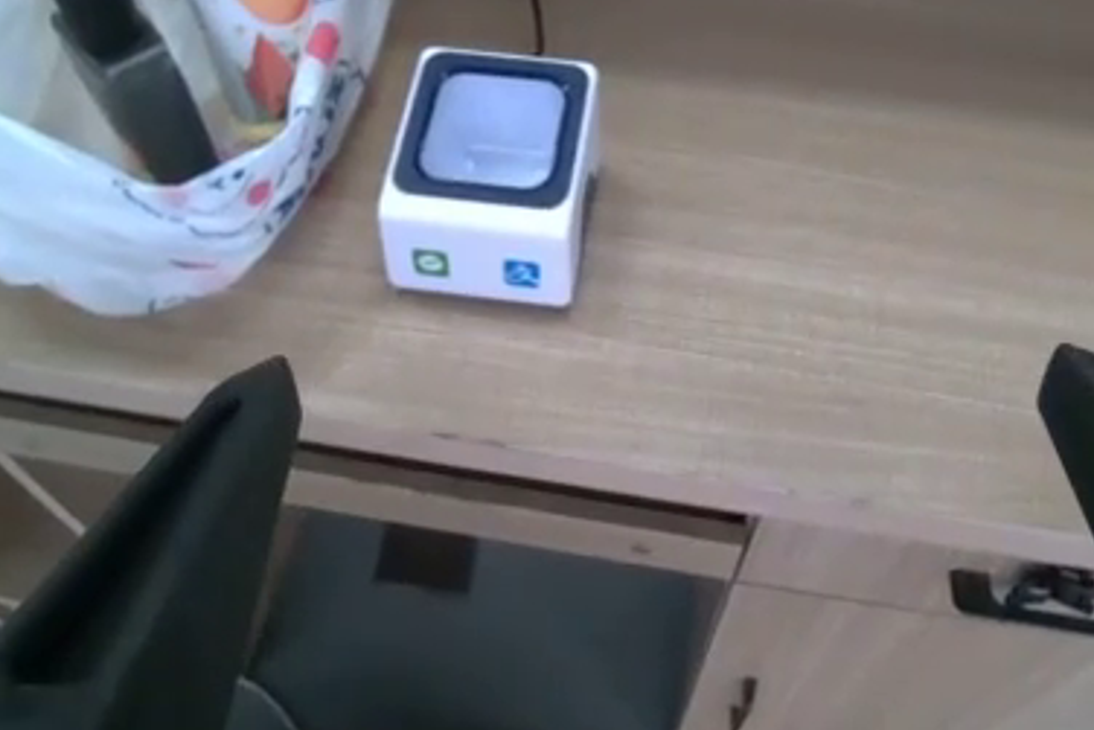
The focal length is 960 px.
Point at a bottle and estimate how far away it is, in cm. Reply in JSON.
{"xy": [132, 77], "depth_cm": 43.9}
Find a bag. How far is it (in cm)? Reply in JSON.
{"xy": [132, 245], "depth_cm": 43.7}
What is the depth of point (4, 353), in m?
0.465
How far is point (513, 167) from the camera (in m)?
0.457
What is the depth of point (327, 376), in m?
0.463
